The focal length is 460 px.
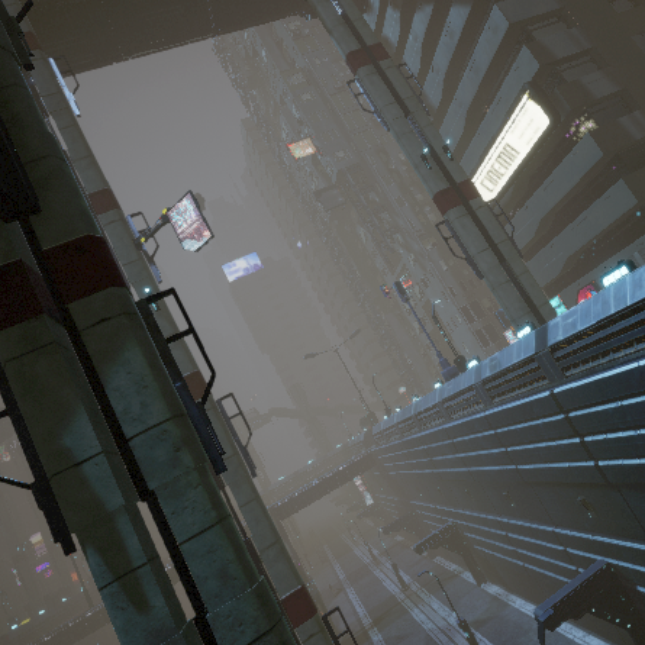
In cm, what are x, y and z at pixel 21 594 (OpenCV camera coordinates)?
(-4381, 4030, 7117)

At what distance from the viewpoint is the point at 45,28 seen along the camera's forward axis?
27544 millimetres

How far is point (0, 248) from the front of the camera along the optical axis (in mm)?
8527

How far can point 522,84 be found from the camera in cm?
2588

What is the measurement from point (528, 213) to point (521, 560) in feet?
70.0

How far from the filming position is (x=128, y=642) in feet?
22.3

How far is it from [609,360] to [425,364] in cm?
5001

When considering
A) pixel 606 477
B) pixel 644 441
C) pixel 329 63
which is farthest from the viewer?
pixel 329 63

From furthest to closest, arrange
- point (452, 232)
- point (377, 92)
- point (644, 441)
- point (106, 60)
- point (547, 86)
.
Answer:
point (106, 60) > point (547, 86) > point (377, 92) > point (452, 232) > point (644, 441)

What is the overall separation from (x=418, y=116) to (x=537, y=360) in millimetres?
14249

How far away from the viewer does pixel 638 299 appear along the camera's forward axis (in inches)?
452

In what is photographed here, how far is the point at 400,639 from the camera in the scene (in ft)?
104

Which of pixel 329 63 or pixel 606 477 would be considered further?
pixel 329 63

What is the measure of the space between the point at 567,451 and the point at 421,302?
4130cm

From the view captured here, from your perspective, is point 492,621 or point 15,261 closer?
point 15,261

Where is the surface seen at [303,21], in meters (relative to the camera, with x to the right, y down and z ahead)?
(-1.91, -37.63, 60.35)

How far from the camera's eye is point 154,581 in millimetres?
7056

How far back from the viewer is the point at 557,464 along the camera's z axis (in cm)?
1741

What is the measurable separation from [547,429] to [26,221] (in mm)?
17177

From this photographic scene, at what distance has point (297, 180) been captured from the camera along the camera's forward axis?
7148 cm

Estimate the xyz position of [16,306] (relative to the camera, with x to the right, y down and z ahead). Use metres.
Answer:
(-4.97, -0.23, 8.19)

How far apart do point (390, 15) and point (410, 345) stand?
40.7 m

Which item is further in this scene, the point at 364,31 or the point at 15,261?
the point at 364,31
